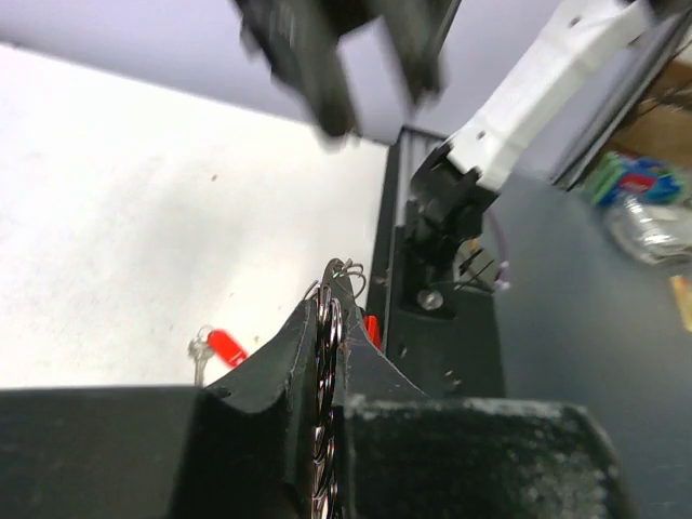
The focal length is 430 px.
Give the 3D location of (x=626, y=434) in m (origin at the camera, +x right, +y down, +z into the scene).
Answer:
(0.303, 0.182, 0.451)

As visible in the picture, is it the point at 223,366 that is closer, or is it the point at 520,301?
the point at 223,366

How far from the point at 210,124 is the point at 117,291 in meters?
0.332

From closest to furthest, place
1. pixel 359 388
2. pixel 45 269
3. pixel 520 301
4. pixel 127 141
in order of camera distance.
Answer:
pixel 359 388 < pixel 45 269 < pixel 520 301 < pixel 127 141

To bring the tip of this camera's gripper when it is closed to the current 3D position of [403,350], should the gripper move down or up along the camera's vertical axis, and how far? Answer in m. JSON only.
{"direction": "down", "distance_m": 0.077}

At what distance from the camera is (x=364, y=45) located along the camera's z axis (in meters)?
0.670

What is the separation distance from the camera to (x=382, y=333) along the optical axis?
0.479m

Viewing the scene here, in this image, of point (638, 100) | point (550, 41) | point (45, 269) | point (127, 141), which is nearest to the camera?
point (550, 41)

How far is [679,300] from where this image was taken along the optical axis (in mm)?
614

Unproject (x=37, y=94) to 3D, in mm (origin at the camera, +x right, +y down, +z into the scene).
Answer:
(-453, -251, 620)

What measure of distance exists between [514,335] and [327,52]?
1.586 feet

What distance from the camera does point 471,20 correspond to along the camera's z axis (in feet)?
2.040

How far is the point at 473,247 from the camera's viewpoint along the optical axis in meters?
0.582

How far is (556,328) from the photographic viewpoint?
0.530 metres

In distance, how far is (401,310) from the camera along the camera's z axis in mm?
499

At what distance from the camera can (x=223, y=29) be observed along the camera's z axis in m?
0.675

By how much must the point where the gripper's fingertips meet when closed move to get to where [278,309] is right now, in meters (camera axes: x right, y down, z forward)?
(-0.066, 0.032, 0.315)

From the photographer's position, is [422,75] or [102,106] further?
[102,106]

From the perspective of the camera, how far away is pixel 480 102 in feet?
2.332

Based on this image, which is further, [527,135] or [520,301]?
[520,301]

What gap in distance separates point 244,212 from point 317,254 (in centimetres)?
11.2

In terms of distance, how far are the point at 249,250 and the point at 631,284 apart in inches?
21.58

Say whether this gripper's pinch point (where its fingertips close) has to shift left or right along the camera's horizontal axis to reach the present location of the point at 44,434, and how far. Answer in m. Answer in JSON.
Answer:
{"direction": "left", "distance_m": 0.017}

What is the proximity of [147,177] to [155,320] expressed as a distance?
0.224 m

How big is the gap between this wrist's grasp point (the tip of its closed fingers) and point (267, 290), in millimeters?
339

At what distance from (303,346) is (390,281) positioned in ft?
1.417

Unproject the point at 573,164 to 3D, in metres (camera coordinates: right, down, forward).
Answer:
(0.395, -0.171, 0.725)
